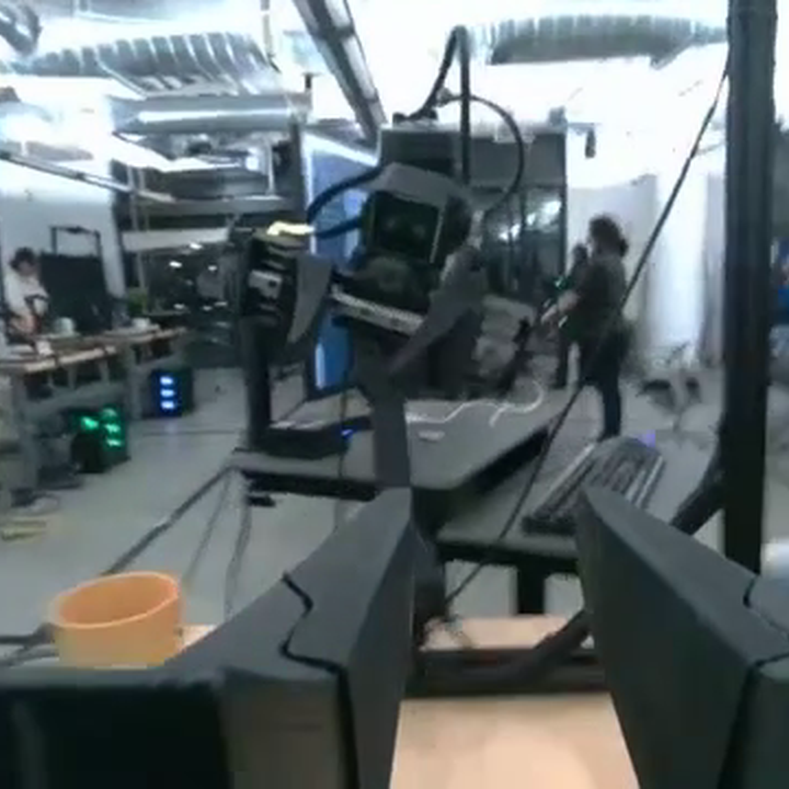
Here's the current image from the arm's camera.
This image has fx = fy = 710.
**Seen from my wrist camera, is the orange cup located at column 112, row 643 above or below my line, and how far? Answer in a sentence.**
To bring the jaws onto the orange cup located at column 112, row 643 vertically in the wrist view, the gripper should travel 0.228 meters down.

**The orange cup located at column 112, row 643: still ahead of the fingertips after they advance 0.1 meters in the direction they face? Answer yes or no.**
Yes

**Where does the orange cup located at column 112, row 643 sit, left or right, with respect to the gripper? Answer in a sentence.**
To grasp the orange cup located at column 112, row 643, the jaws have to slide left.

